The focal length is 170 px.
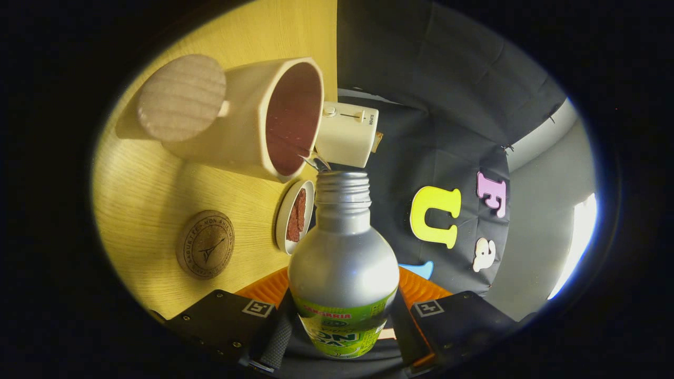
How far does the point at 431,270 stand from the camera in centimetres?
65.7

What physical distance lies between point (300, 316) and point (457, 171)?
98.0 centimetres

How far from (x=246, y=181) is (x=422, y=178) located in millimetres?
745

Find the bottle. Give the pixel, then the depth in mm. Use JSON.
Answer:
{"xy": [342, 273], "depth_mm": 74}

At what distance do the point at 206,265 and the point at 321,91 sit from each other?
0.204 m

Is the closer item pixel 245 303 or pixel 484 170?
pixel 245 303

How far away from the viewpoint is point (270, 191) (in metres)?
0.262

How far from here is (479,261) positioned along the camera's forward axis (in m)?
0.684

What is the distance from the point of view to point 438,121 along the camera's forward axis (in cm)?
83.5

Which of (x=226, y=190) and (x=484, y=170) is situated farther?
(x=484, y=170)

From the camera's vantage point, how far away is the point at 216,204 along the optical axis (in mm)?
141

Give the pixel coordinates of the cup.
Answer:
[252,119]

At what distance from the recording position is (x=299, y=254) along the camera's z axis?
8.8cm

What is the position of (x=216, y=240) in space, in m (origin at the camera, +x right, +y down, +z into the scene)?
(-0.131, 0.053, 0.142)

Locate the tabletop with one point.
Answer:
(142, 195)

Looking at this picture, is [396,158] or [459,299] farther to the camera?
[396,158]

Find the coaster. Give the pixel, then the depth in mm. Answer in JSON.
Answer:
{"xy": [205, 243], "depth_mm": 124}

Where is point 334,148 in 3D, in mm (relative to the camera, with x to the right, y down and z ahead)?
(-17, -148, 444)

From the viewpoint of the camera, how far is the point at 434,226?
70.1 cm

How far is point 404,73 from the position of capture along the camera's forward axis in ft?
1.999

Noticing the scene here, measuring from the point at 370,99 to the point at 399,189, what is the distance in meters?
0.627
